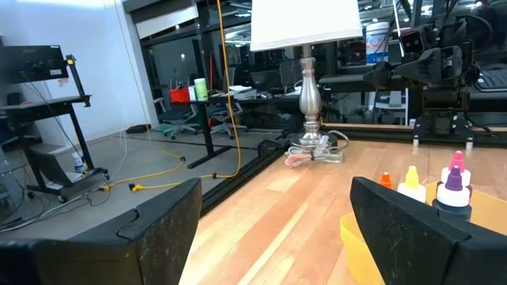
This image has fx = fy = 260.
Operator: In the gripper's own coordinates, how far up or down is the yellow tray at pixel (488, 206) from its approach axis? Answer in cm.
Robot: The up/down move of the end effector in its own frame that lines it up with the yellow tray at pixel (488, 206) is 12.9 cm down.
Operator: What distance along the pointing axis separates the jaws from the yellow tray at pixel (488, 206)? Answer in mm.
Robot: Moving straight along its axis, the tool tip reaches the level of the yellow tray at pixel (488, 206) after 183 mm.
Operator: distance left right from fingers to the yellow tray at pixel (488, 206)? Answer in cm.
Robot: For the fingers to line up with the yellow tray at pixel (488, 206), the hand should shift 28.6 cm right.
